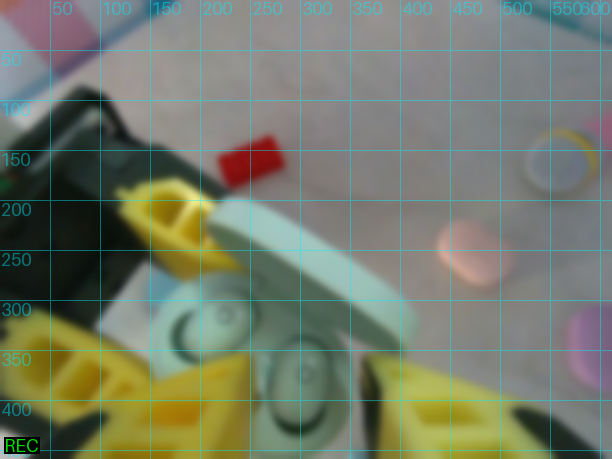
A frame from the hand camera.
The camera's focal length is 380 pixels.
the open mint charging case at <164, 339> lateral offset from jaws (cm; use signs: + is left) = 3.8
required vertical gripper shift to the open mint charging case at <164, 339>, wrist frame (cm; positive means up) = 0.2
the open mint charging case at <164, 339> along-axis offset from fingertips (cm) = 0.9
